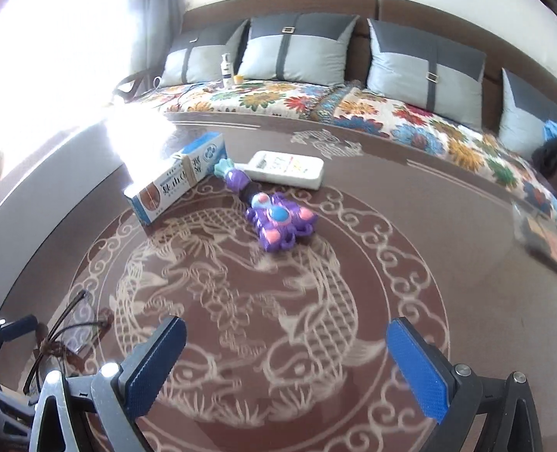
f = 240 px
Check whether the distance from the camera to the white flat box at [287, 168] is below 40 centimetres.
yes

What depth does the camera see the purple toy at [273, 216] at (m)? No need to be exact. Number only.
0.20

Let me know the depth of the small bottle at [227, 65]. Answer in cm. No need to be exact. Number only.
87

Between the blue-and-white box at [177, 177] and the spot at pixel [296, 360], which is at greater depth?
blue-and-white box at [177, 177]

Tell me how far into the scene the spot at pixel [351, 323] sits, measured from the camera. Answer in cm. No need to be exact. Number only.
16

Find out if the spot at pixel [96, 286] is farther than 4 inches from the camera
yes

